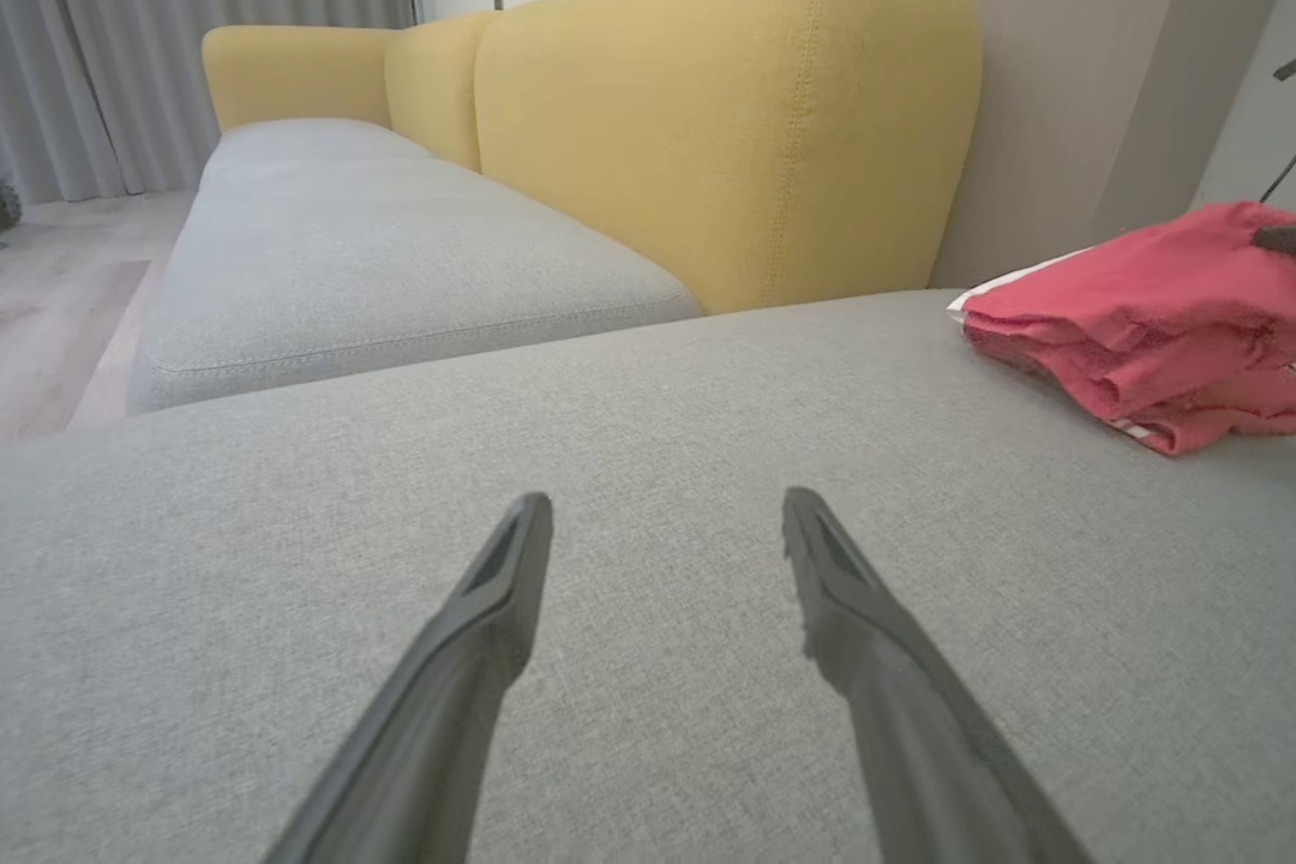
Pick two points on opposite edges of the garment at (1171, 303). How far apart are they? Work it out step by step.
True span ≈ 13.2 cm
Edges: (1146, 228), (1218, 438)
Apparent span = √((1218 - 1146)² + (438 - 228)²) = 222 px
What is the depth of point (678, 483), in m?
0.264
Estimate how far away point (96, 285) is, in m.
1.597
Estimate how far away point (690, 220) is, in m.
0.729
